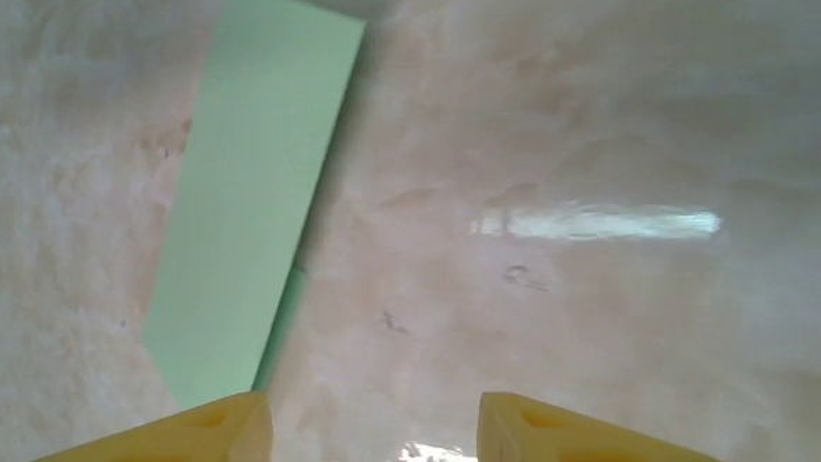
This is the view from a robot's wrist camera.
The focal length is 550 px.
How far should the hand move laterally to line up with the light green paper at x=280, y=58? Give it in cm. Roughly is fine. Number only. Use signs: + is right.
-4
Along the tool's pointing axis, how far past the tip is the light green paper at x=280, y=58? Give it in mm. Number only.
168
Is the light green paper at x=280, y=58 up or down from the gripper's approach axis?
up
